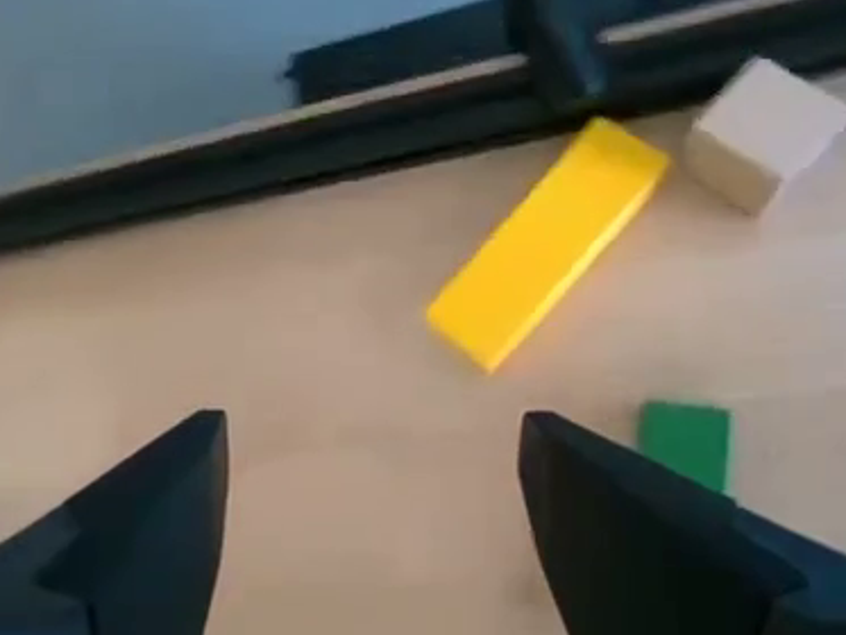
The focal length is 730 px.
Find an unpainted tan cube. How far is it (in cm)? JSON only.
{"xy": [770, 132], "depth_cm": 21.4}
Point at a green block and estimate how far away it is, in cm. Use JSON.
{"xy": [686, 452], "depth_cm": 20.7}
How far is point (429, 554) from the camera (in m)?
0.237
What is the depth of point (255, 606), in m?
0.253
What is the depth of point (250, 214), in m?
0.297
